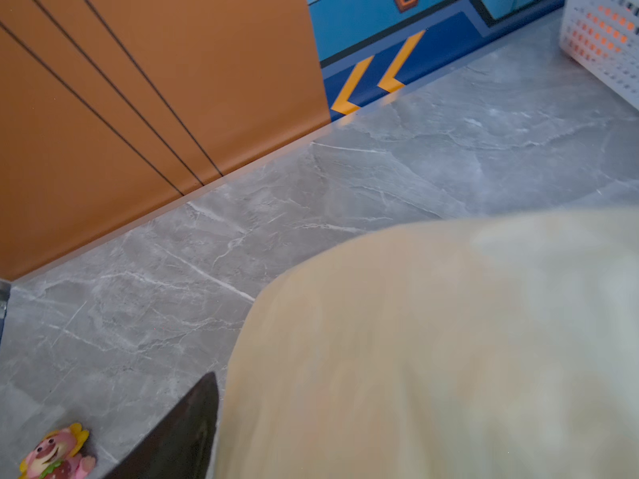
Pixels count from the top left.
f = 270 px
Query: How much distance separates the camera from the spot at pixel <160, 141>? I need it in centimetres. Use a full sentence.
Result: The spot at pixel <160, 141> lies at roughly 36.9 centimetres from the camera.
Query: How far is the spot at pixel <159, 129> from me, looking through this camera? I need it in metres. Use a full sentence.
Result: The spot at pixel <159, 129> has a depth from the camera of 0.356 metres.
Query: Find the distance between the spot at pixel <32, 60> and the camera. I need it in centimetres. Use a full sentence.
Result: The spot at pixel <32, 60> appears at a camera distance of 25.9 centimetres.
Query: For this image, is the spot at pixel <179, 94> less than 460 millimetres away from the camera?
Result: Yes.
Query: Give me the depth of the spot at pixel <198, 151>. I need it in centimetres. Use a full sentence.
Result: From where the picture was taken, the spot at pixel <198, 151> is about 40.3 centimetres away.
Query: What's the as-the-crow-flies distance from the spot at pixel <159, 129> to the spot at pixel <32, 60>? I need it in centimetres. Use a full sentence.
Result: The spot at pixel <159, 129> and the spot at pixel <32, 60> are 12.1 centimetres apart.
